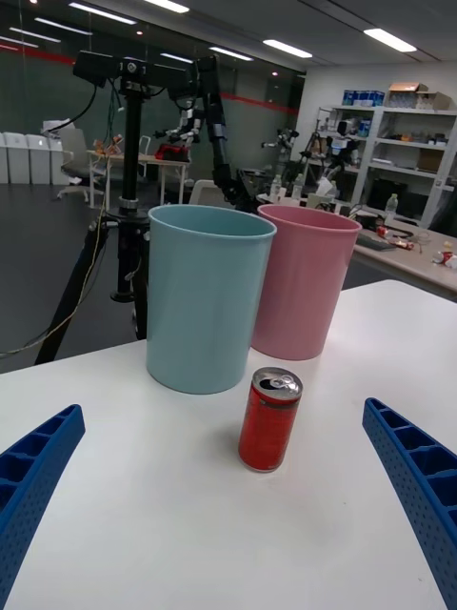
1. Please work out how wide the can at <271, 420> is.
(A) 0.332 metres
(B) 0.049 metres
(C) 0.093 metres
(D) 0.176 metres
B
2. At what distance from the camera does the can at <271, 420> appear?
(A) 0.178 metres
(B) 0.368 metres
B
3. How long does the can at <271, 420> measure from end to end?
(A) 0.062 metres
(B) 0.113 metres
B
